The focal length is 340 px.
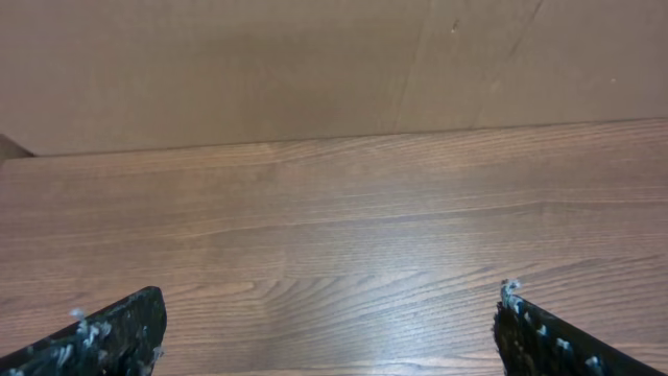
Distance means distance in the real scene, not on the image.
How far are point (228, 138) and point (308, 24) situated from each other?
11.06 inches

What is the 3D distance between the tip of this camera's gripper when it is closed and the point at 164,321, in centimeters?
4.8

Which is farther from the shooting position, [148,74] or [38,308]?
[38,308]

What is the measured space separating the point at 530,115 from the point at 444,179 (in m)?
0.204

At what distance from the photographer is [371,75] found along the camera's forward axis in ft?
1.657

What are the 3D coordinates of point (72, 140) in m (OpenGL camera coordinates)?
(-0.468, 0.086, -0.599)

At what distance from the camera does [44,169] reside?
0.620m

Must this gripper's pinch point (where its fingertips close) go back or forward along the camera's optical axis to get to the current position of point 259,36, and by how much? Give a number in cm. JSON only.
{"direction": "forward", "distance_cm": 33.7}

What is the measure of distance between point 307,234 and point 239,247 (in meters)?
0.112

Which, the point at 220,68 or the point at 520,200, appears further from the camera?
the point at 520,200

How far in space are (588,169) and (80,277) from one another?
0.875m

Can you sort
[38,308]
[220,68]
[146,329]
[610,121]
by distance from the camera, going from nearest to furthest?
1. [146,329]
2. [220,68]
3. [38,308]
4. [610,121]

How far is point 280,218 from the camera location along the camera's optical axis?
1.873 feet

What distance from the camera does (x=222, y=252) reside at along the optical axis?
1.795 feet

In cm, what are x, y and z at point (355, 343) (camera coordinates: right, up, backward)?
(2.9, -22.2, -48.6)

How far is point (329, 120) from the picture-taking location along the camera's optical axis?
0.596 metres

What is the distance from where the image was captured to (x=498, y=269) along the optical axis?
0.527 m

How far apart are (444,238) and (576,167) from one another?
0.942 feet

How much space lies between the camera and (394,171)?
23.82 inches

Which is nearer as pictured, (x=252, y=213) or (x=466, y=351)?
(x=466, y=351)

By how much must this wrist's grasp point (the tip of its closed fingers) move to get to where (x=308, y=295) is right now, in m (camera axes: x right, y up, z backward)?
(-0.040, -0.128, -0.421)

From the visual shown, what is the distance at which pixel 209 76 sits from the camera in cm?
48.8

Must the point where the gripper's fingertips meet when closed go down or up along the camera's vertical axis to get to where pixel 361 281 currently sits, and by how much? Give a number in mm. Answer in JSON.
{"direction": "down", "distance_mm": 109}

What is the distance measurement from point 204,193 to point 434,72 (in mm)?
429

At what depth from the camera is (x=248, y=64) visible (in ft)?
1.551

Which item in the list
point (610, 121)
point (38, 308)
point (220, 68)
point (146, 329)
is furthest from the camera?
point (610, 121)

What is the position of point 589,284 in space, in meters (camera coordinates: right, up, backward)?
(0.389, -0.147, -0.514)
